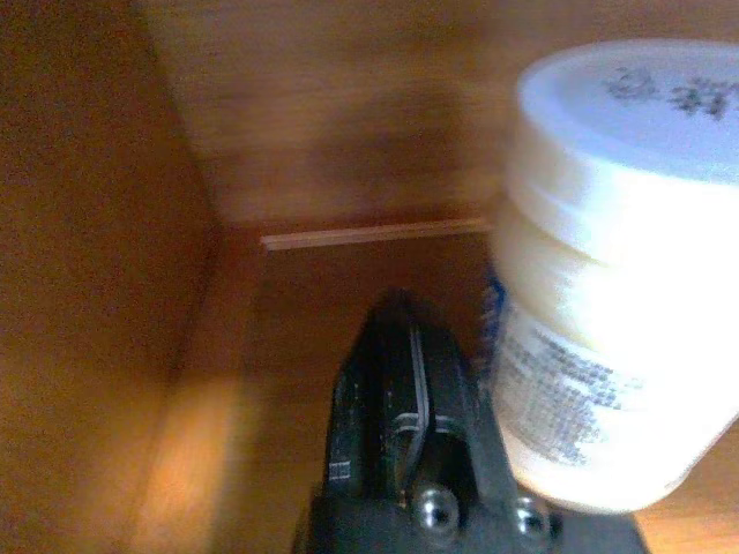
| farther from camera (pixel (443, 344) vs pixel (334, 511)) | pixel (443, 344) |
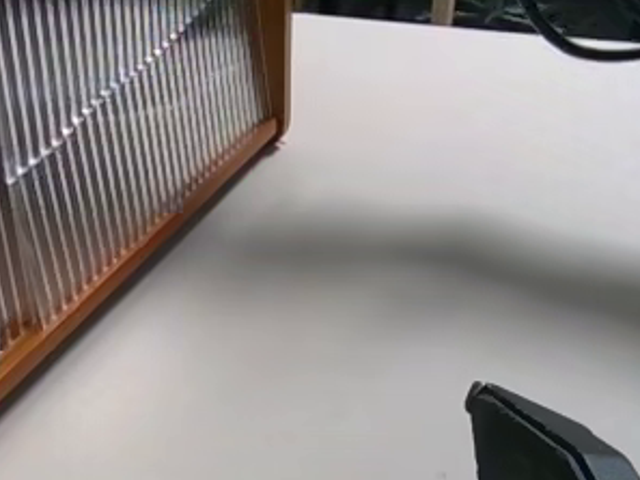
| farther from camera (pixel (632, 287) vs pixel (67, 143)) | pixel (632, 287) |
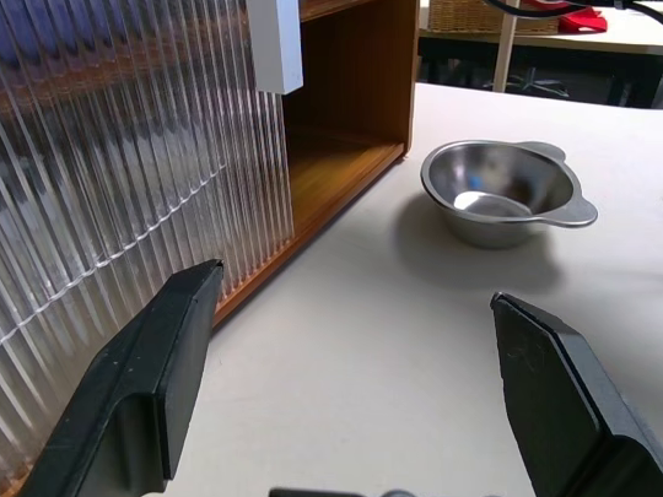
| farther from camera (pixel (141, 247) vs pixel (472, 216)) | pixel (472, 216) |
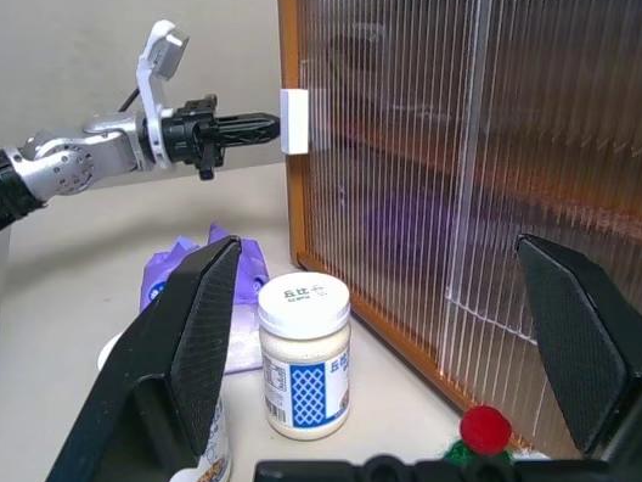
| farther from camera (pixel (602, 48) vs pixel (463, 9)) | pixel (463, 9) |
